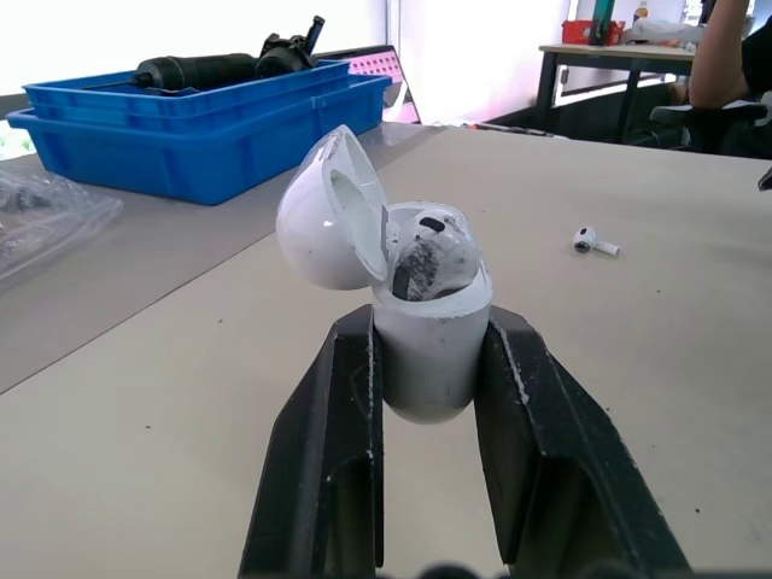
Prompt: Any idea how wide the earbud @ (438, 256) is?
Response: Close to 1.4 centimeters.

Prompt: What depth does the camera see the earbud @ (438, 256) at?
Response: Roughly 7.6 centimeters from the viewpoint.

